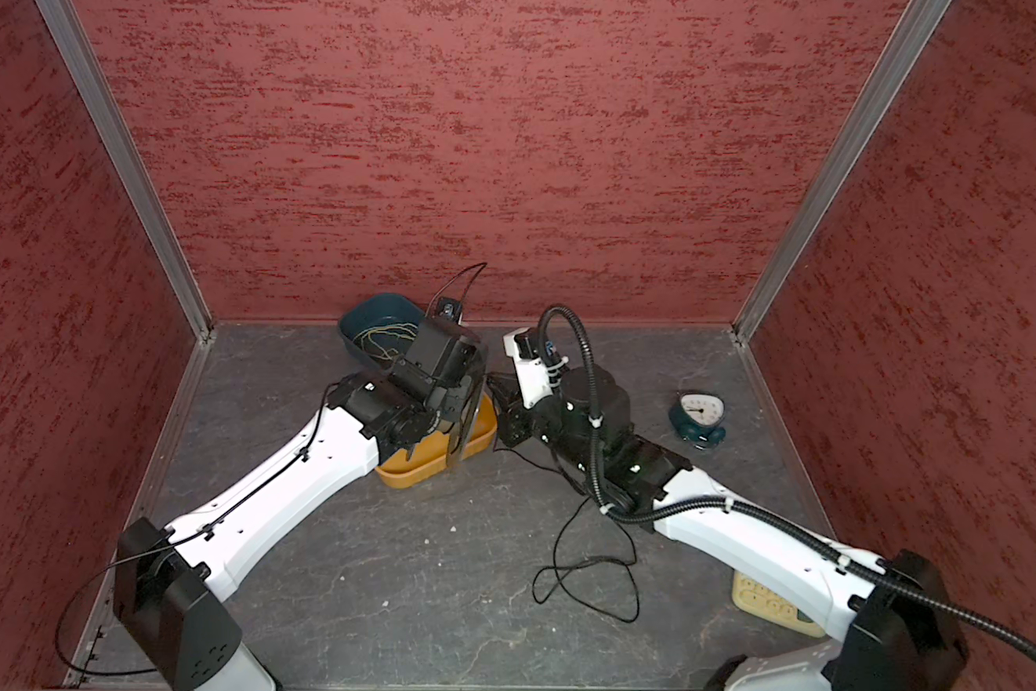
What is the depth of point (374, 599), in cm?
87.3
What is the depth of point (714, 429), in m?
1.03
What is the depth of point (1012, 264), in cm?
68.0
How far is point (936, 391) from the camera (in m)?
0.79
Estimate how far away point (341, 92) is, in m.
0.88
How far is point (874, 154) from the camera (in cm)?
90.0
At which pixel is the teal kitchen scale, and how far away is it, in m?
(697, 416), 1.038 m
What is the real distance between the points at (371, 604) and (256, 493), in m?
0.47
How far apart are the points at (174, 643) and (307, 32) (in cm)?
79.5
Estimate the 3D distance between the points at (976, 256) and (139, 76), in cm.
120.2
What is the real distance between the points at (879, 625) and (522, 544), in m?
0.56
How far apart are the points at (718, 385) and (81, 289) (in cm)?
115.2
